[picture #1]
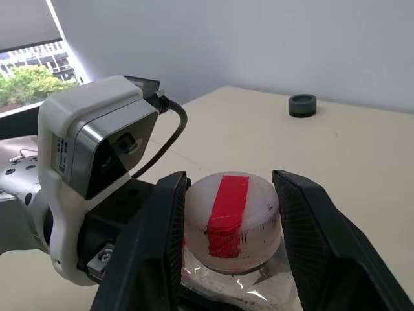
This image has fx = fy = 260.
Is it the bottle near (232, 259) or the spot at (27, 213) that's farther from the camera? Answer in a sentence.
In terms of distance to the camera, between the bottle near (232, 259) and the spot at (27, 213) the larger belongs to the spot at (27, 213).
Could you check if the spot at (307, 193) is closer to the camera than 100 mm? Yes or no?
Yes
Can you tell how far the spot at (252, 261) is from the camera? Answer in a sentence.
The spot at (252, 261) lies at roughly 88 mm from the camera.
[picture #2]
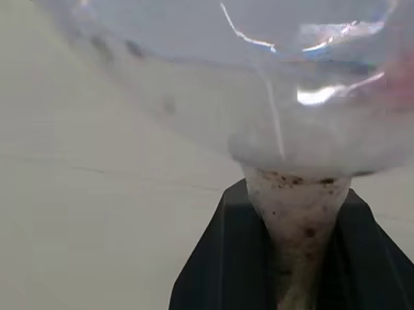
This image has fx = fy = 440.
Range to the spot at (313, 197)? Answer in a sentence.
The distance between the lens and the spot at (313, 197) is 65 mm.
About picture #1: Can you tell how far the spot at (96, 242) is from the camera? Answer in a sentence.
The picture puts the spot at (96, 242) at a depth of 137 mm.
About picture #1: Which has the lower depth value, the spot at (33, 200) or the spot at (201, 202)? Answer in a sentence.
Of the spot at (33, 200) and the spot at (201, 202), the one in front from the camera's view is the spot at (201, 202).
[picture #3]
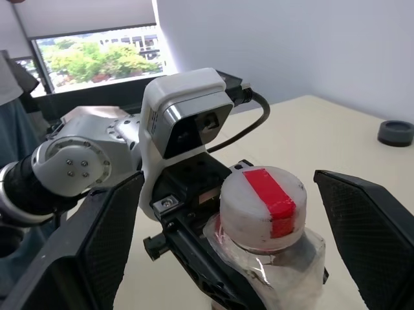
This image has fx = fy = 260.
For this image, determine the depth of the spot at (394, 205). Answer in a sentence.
The distance from the camera to the spot at (394, 205) comes out to 68 mm.
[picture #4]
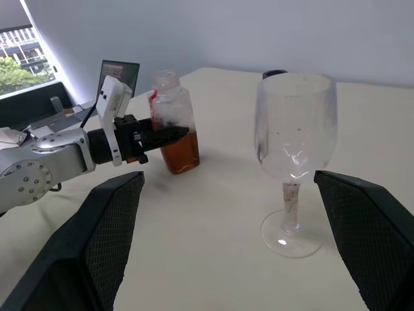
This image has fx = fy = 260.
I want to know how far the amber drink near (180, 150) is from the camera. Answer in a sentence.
The z-distance from the camera to the amber drink near (180, 150) is 393 mm.
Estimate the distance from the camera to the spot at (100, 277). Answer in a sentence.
In this image, the depth of the spot at (100, 277) is roughly 62 mm.
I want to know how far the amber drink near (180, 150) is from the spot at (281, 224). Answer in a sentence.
The real-world distance between the amber drink near (180, 150) and the spot at (281, 224) is approximately 180 mm.
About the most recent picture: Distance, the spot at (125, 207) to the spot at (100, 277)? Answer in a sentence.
The distance separating the spot at (125, 207) and the spot at (100, 277) is roughly 24 mm.
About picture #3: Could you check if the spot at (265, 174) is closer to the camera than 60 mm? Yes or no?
No
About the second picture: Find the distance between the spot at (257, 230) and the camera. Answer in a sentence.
The depth of the spot at (257, 230) is 68 mm.
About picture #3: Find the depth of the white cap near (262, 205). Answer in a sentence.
The distance from the camera to the white cap near (262, 205) comes out to 92 mm.
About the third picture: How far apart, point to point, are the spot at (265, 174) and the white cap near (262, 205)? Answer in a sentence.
A straight line from the spot at (265, 174) to the white cap near (262, 205) would be 18 mm long.
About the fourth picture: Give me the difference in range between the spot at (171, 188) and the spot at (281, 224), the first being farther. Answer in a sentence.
The spot at (171, 188) is farther from the camera than the spot at (281, 224) by 99 mm.
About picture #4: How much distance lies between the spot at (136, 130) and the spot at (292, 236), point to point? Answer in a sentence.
The distance of the spot at (136, 130) from the spot at (292, 236) is about 236 mm.
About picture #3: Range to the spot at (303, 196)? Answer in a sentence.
The scene depth at the spot at (303, 196) is 95 mm.
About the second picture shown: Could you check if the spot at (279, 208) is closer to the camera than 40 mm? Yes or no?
No
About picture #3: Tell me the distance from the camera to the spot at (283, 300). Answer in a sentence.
The spot at (283, 300) appears at a camera distance of 97 mm.
